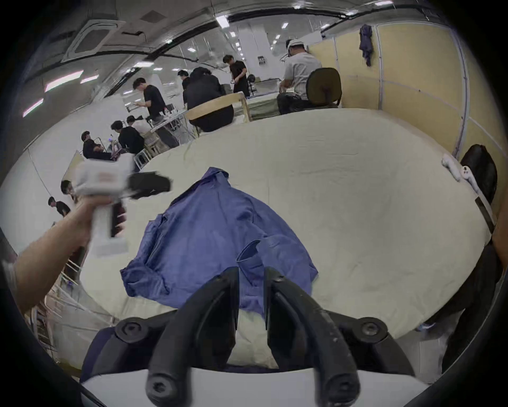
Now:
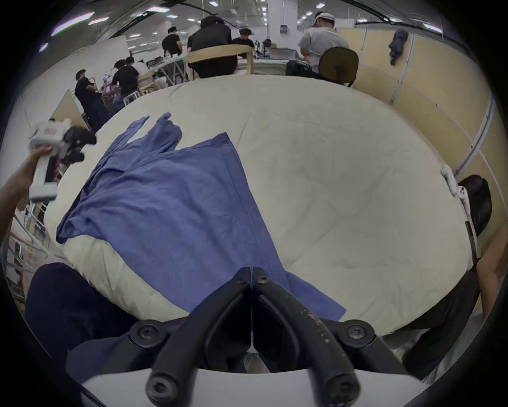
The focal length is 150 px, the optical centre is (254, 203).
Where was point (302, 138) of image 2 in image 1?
[317, 188]
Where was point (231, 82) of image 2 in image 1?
[236, 134]
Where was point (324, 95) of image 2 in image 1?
[322, 127]
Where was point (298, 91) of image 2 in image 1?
[298, 131]
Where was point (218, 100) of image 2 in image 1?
[233, 160]
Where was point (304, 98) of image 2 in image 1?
[306, 138]
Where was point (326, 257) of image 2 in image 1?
[354, 285]
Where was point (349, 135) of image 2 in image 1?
[354, 168]
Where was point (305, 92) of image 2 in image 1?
[305, 130]
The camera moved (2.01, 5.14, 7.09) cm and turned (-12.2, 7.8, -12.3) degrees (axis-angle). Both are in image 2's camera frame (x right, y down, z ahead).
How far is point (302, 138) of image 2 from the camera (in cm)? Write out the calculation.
Same point in image 1: (317, 188)
Lens distortion: too large to triangulate
Estimated depth ~ 28.1 cm
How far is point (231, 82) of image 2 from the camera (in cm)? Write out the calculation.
Same point in image 1: (236, 134)
Lens distortion: too large to triangulate
Estimated depth ~ 58.8 cm
